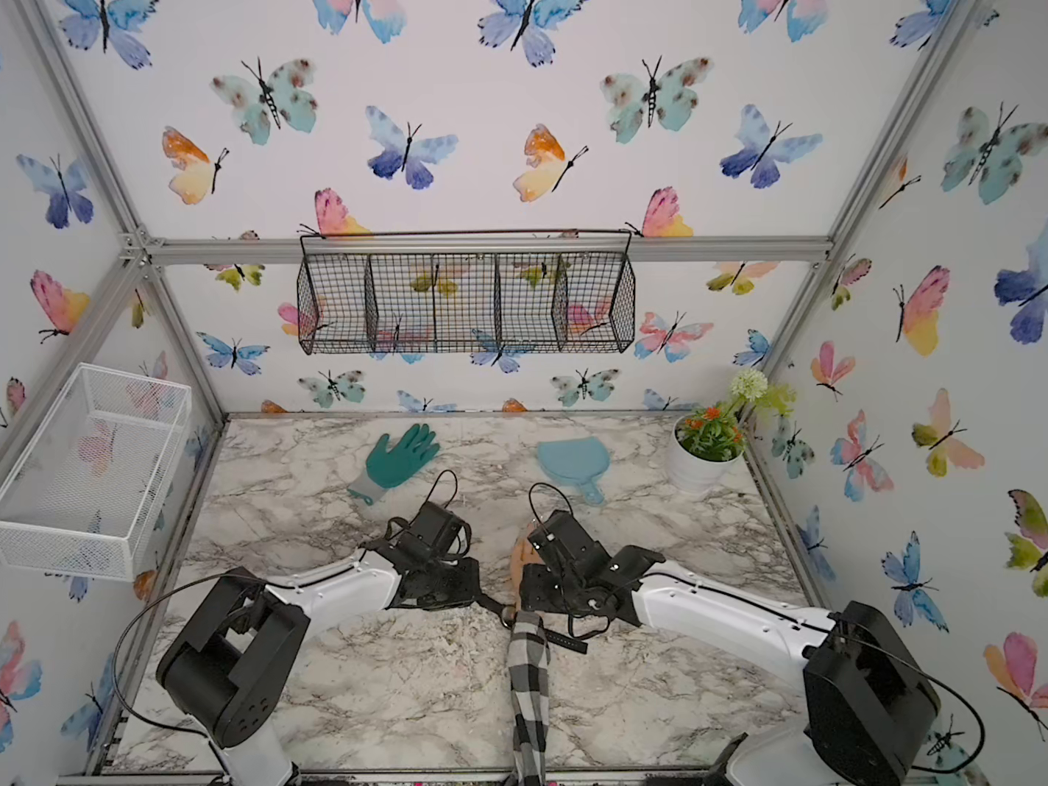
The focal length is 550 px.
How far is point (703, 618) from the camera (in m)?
0.537
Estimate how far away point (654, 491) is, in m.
1.105
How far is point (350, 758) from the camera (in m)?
0.803
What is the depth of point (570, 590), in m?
0.703
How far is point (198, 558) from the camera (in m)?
1.010
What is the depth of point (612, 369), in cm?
119.1
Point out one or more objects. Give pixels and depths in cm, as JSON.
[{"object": "green grey work glove", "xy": [386, 468], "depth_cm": 113.5}, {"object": "artificial green flowering plant", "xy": [702, 432], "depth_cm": 97.4}, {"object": "white plant pot", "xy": [706, 454], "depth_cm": 103.1}]
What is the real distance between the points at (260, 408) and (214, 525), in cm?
31.4
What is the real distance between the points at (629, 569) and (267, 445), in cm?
83.5
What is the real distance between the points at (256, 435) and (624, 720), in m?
0.901
